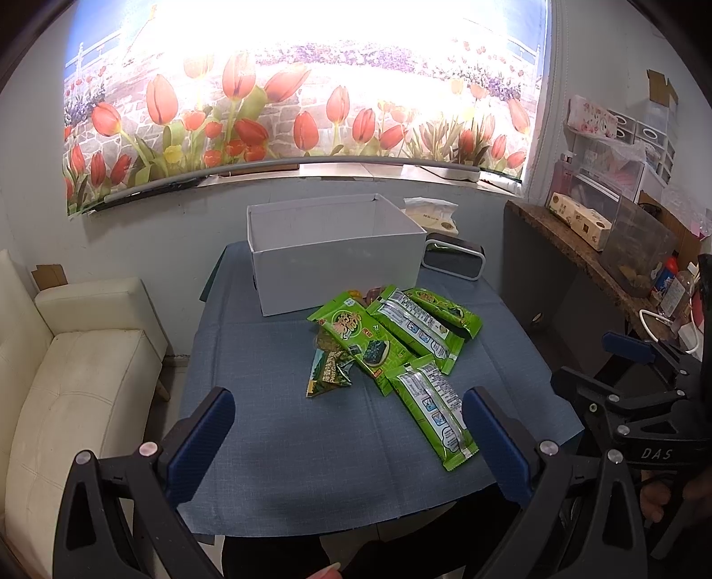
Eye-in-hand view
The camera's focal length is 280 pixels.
Operator: Estimate depth: pixel [388, 98]. Roughly is fine. Tell me briefly.
Robot: Maybe 0.57 metres.
Operator: Estimate depth: pixel [325, 463]. Roughly is fine. Tell me briefly.
Robot: Maybe 0.26 metres.
Operator: Estimate depth: pixel [400, 354]. Roughly is fine. Tell me briefly.
Robot: Maybe 0.37 metres.
Operator: Estimate depth: pixel [544, 446]. Roughly is fine. Tell me briefly.
Robot: Maybe 0.06 metres.
Operator: Estimate depth: pixel [568, 391]. Roughly is fine. Tell me briefly.
Robot: Maybe 0.12 metres.
Operator: Estimate depth: pixel [368, 84]. Roughly is fine. Tell me briefly.
Robot: Maybe 0.53 metres.
